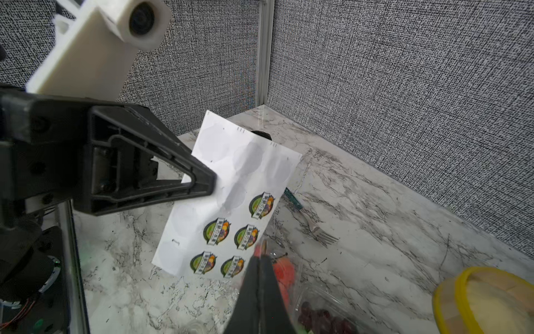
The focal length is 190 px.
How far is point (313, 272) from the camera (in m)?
0.362
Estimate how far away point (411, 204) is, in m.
0.492
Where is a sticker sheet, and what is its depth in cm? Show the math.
Location: (215, 225)
Opposite edges: (187, 276), (254, 133)
Size in the image = √((254 - 187)² + (276 - 133)²) = 158 px
Actual size ≈ 11.2 cm
Depth = focal length · actual size / size in the image = 190 · 11.2 / 158 = 13.5 cm
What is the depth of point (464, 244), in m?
0.417
